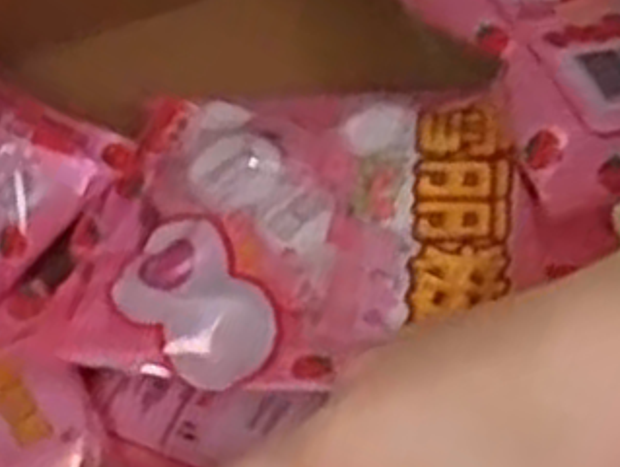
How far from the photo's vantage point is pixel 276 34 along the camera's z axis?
67.8 cm

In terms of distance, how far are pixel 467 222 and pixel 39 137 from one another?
17.0 cm

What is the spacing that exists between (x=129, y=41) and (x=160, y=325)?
0.197 metres

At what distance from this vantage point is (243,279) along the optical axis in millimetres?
544

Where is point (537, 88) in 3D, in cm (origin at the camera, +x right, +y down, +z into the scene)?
(8.3, -5.3, 54.3)

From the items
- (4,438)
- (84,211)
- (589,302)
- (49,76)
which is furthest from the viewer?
(49,76)

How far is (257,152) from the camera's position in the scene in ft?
1.878

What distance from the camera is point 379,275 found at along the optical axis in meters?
0.535

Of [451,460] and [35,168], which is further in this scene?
[35,168]

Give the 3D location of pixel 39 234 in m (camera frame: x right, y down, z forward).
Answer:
(-0.105, 0.000, 0.568)

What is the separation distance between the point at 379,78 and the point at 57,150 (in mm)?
180

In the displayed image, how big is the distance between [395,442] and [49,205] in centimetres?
28.5

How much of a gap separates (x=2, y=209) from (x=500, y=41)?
0.655 feet

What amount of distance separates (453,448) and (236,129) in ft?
0.981

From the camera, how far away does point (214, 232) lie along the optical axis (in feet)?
1.819

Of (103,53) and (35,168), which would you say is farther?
(103,53)

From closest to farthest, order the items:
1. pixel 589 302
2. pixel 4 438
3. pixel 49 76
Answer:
pixel 589 302 → pixel 4 438 → pixel 49 76

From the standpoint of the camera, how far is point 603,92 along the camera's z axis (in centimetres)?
54.3

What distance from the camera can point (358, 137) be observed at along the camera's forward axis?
57.6cm

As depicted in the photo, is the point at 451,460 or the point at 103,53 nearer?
the point at 451,460

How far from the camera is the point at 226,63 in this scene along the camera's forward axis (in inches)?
26.92

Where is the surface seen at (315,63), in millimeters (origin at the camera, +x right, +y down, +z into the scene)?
(3, -79, 686)

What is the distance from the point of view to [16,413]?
1.720 feet
